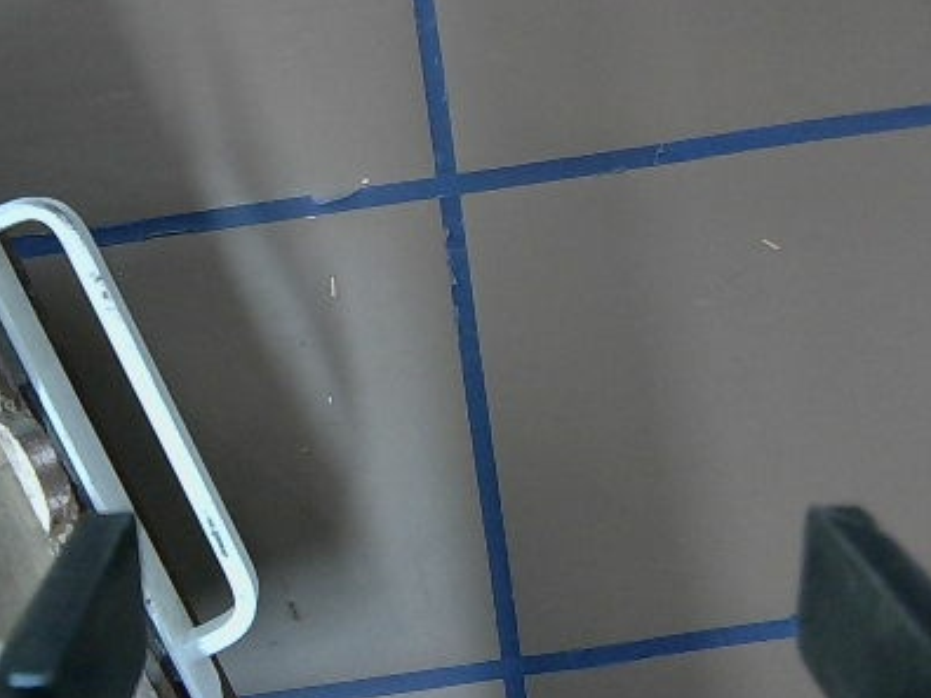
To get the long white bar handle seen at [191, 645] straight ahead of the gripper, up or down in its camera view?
down
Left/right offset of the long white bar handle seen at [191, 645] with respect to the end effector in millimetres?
left 81
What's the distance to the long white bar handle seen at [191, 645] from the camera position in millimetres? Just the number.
364
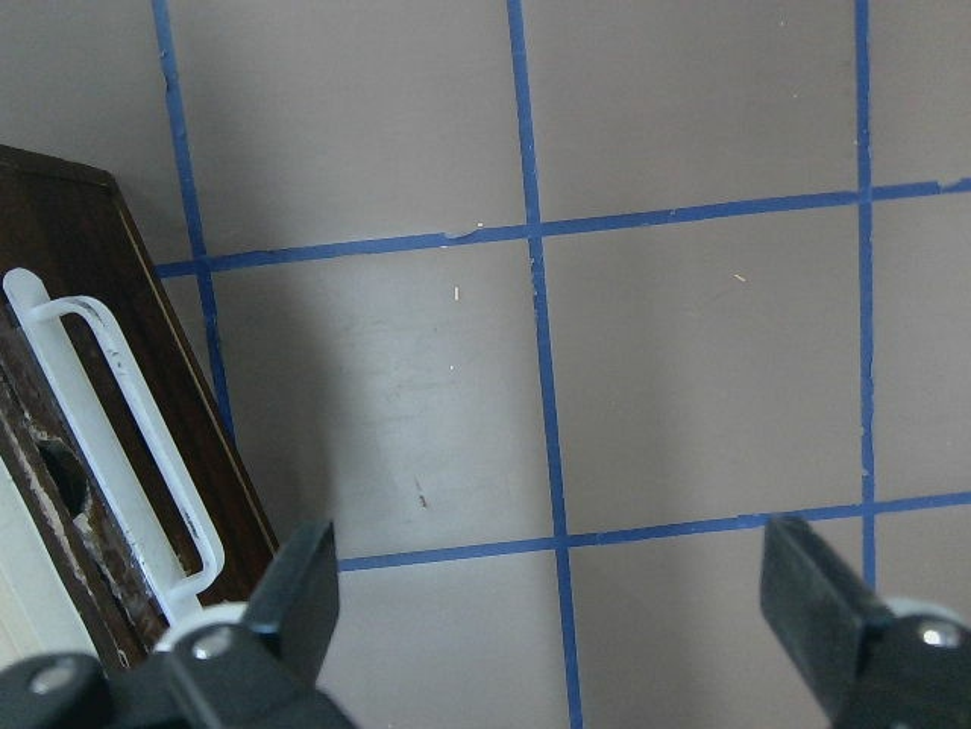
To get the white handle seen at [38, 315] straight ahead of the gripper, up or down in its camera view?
up
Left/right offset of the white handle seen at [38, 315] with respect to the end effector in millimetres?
left 235
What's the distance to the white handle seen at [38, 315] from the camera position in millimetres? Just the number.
338
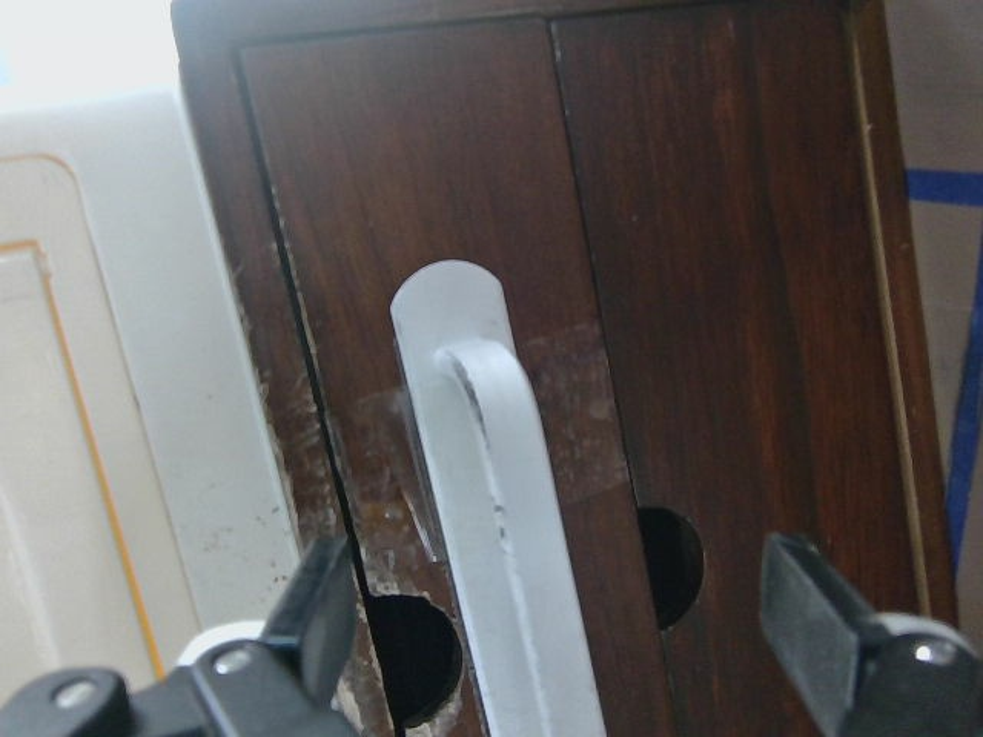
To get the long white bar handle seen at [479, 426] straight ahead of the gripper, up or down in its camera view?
up
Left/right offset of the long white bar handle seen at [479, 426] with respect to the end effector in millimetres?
left 17
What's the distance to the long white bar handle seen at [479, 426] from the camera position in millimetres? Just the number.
156
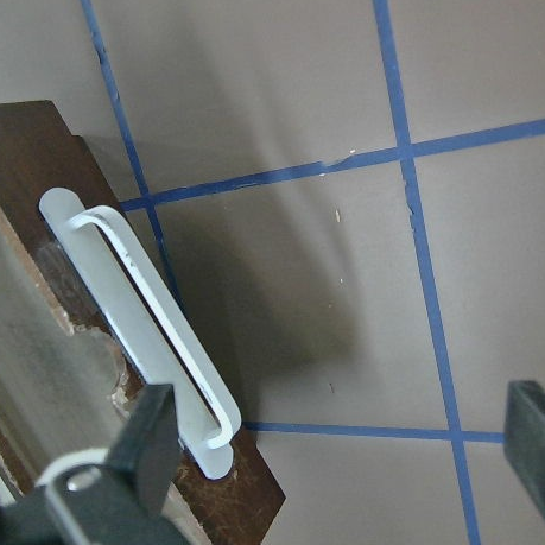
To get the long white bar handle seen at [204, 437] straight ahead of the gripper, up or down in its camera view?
down
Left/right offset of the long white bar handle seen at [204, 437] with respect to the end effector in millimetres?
left 74
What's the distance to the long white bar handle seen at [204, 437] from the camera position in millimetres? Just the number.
344
